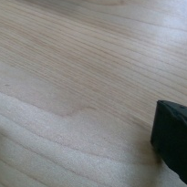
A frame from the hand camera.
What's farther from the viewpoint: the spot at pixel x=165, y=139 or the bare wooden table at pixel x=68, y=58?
The bare wooden table at pixel x=68, y=58
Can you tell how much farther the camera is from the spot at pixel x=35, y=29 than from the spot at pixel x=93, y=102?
Approximately 22 mm
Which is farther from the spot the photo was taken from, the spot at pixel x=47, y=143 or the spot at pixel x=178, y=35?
The spot at pixel x=178, y=35
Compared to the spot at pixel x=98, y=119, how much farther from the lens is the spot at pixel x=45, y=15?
Approximately 35 mm
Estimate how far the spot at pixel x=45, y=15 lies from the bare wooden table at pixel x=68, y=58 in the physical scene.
Approximately 44 mm
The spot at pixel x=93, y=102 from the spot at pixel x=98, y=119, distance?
Approximately 10 mm
